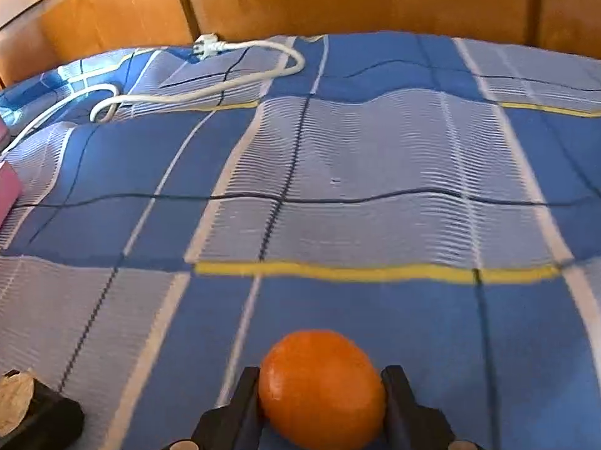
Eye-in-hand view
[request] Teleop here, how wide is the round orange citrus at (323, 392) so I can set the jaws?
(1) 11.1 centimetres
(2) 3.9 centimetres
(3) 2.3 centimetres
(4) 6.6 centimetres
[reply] (2) 3.9 centimetres
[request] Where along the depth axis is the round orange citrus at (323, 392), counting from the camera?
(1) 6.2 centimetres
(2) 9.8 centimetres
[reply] (2) 9.8 centimetres
